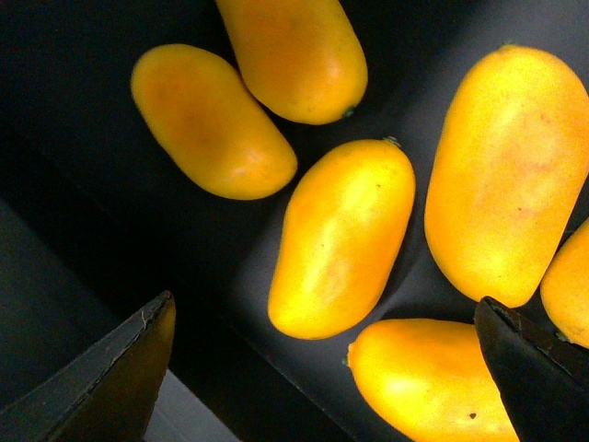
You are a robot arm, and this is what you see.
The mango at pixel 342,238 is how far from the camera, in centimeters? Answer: Approximately 17.8 cm
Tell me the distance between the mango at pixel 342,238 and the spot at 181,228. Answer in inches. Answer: Approximately 5.4 in
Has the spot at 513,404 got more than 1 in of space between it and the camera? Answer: Yes
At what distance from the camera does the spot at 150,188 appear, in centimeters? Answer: Approximately 27.3 cm
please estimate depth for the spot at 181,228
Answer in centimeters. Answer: Approximately 26.4 cm
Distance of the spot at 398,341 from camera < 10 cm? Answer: No
